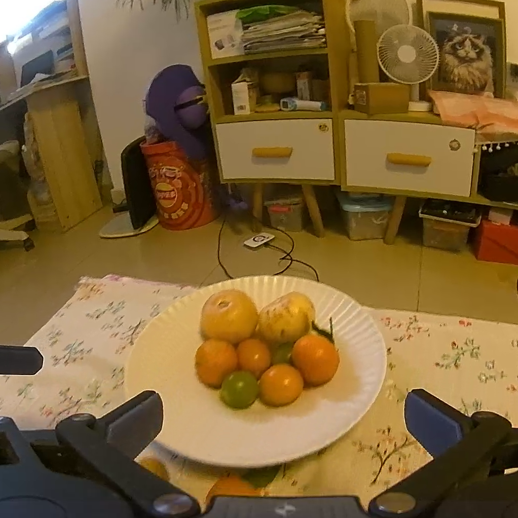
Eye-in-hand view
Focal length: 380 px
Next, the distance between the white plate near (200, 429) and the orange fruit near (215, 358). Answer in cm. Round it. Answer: 6
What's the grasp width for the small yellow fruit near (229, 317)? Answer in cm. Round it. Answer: 5
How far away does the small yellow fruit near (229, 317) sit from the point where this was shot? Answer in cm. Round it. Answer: 32
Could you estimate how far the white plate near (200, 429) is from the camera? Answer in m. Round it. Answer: 0.26
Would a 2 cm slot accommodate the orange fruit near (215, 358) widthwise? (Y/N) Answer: N
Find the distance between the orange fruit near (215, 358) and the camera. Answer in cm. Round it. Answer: 30
